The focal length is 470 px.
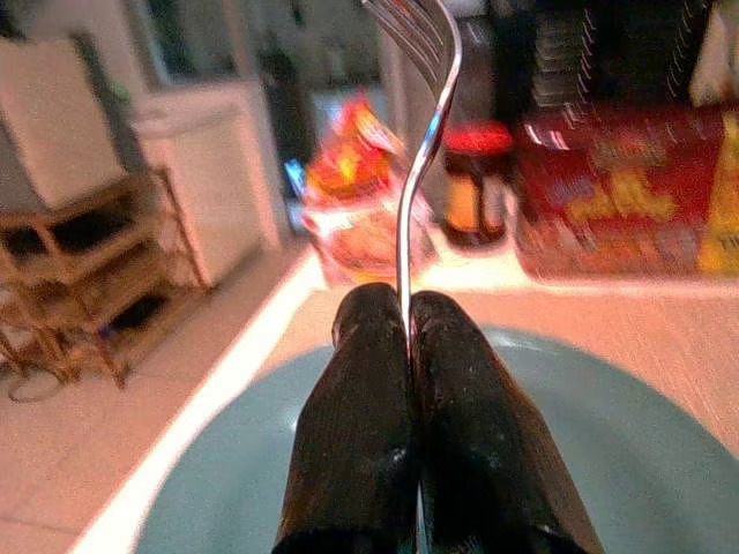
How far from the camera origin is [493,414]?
60 mm

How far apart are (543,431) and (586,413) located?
0.557ft

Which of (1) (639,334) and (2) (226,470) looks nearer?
(2) (226,470)

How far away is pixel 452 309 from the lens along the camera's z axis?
0.281 ft

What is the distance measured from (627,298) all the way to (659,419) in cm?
15.3

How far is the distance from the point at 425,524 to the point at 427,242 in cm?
34.2

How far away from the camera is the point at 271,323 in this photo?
356 mm

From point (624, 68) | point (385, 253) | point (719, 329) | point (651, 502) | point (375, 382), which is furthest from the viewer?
point (624, 68)

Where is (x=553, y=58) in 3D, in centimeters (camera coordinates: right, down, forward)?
(18.6, -21.7, 47.2)

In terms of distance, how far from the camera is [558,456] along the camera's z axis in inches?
2.37

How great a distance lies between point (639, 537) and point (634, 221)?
220 millimetres

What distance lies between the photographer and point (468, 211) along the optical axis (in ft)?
1.310

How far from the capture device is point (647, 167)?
30.6 centimetres

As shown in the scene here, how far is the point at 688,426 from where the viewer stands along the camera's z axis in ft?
0.595

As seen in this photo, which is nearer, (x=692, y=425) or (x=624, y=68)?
(x=692, y=425)

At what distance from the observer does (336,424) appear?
0.198 ft

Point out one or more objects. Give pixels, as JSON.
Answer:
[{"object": "fork", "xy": [424, 150]}]

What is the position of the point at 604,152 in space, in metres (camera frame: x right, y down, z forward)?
(0.155, -0.079, 0.309)
